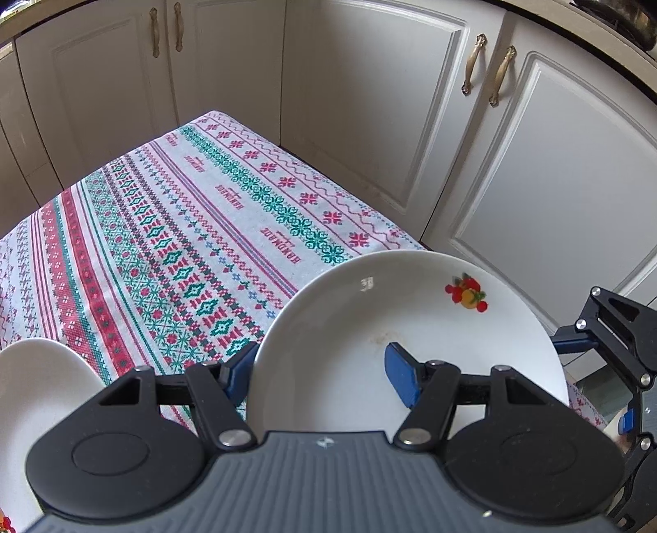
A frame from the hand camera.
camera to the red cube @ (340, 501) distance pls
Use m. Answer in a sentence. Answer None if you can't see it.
None
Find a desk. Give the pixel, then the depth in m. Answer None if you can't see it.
(173, 230), 0.221 meters
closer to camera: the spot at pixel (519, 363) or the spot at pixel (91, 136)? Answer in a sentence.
It's the spot at pixel (519, 363).
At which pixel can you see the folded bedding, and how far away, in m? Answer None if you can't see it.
None
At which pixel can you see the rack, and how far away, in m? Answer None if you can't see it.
None
